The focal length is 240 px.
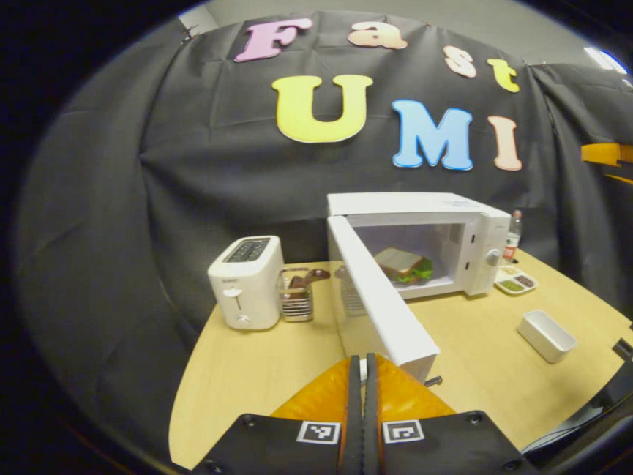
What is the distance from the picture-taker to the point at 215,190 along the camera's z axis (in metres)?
0.74

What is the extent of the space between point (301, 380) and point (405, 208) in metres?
0.47

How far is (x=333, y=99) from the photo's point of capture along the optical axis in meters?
0.69

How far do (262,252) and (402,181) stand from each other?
56.7 cm

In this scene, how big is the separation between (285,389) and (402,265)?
0.48m

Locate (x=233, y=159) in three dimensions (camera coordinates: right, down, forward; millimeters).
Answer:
(-285, -293, 713)

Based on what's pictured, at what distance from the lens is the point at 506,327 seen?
1.268 ft

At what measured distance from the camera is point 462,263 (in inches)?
20.60

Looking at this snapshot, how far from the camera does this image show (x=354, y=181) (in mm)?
773

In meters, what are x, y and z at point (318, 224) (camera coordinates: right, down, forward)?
(0.007, -0.051, 0.801)

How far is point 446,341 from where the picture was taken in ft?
1.31

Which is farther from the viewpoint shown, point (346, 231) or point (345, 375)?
point (346, 231)

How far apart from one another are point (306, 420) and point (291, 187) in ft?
2.44

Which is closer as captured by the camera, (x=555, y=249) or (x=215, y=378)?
(x=215, y=378)

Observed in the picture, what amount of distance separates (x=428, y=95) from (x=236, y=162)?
768 mm

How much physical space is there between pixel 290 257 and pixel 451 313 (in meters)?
0.57

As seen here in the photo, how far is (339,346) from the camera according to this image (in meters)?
0.44

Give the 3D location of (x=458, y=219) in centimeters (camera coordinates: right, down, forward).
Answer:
(32.8, -5.4, 47.3)

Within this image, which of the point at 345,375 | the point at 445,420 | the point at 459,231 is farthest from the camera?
the point at 459,231

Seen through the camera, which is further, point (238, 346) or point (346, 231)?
point (238, 346)

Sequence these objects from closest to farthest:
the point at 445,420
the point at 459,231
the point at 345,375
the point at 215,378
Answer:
the point at 445,420 → the point at 345,375 → the point at 215,378 → the point at 459,231

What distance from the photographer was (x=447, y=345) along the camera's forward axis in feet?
1.27

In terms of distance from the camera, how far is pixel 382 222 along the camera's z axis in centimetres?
48.3
